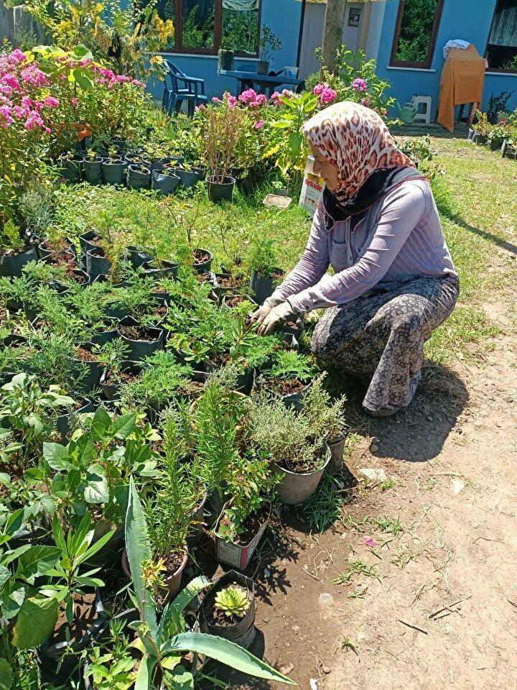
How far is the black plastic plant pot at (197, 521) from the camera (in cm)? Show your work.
Edges: (205, 494), (192, 548)
True size ≈ 21.2 cm
Size in the image = √((205 - 192)² + (548 - 494)²) = 56 px
Focal length ≈ 540 px
Distance from the camera = focal length · true size / size in the image = 540 · 21.2 / 56 = 204.4 cm
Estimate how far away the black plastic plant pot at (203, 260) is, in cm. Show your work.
Edges: (202, 248), (202, 273)
True size ≈ 16.7 cm
Size in the image = 273 - 248 = 25 px
Distance from the camera = focal length · true size / size in the image = 540 · 16.7 / 25 = 360.7 cm
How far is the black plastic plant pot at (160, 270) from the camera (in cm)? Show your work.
Edges: (142, 268), (179, 268)
True size ≈ 24.0 cm
Size in the image = 179 - 142 = 37 px
Distance from the camera = focal length · true size / size in the image = 540 · 24.0 / 37 = 350.3 cm
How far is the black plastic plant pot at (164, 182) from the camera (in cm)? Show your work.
Edges: (151, 182), (180, 182)
True size ≈ 28.4 cm
Size in the image = 180 - 151 = 29 px
Distance from the camera = focal length · true size / size in the image = 540 · 28.4 / 29 = 528.8 cm
